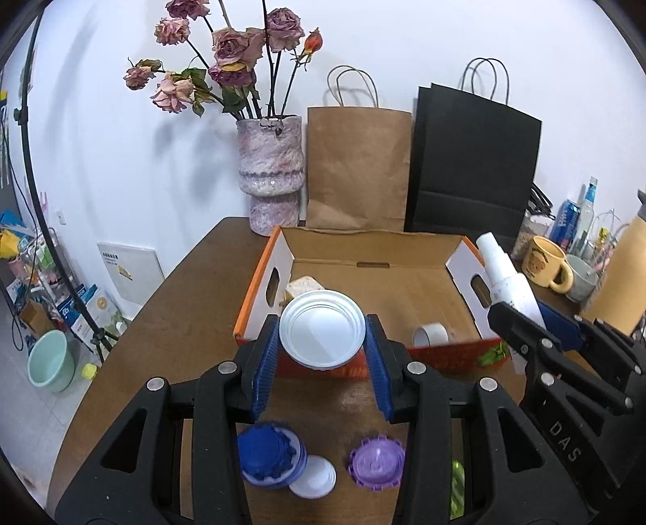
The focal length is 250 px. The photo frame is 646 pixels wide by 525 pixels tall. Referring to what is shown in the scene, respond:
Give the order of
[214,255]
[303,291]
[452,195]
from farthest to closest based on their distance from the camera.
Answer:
[214,255]
[452,195]
[303,291]

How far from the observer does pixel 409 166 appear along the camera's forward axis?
0.44 m

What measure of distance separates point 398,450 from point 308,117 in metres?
0.53

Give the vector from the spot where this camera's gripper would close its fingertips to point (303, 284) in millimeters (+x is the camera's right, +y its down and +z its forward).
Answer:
(-24, 3, 201)

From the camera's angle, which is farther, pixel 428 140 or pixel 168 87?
pixel 428 140

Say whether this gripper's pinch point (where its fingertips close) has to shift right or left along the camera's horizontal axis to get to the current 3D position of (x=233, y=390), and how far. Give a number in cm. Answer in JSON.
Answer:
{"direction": "left", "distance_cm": 2.7}

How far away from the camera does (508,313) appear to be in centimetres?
10.9

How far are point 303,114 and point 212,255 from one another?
0.34m

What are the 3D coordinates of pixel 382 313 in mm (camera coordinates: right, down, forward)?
(84, 79, 333)

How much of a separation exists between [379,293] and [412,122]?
340mm

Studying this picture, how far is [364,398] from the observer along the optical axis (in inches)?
8.93

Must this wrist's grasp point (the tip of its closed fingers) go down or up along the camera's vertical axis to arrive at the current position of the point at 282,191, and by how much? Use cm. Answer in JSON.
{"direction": "up", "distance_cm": 15.2}

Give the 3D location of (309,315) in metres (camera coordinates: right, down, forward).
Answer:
(-0.006, 0.029, 0.118)

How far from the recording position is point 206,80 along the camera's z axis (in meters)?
0.38

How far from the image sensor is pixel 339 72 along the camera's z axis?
0.40 m

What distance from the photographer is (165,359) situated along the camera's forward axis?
0.25m

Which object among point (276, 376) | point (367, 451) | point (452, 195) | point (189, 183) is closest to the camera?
point (367, 451)

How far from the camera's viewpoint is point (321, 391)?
0.771 feet

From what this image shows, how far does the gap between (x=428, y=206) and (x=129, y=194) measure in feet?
2.81

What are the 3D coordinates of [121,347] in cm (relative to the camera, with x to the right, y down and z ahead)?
(-28.1, 12.8, 24.7)

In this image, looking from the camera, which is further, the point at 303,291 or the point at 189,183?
the point at 189,183

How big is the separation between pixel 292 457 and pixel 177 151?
68.1 cm

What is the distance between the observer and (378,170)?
0.44 meters

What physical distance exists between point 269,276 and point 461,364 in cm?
25.8

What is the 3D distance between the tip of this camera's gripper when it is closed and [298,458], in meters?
0.13

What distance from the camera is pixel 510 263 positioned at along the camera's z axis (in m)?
0.13

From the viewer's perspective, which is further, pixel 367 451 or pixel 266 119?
pixel 266 119
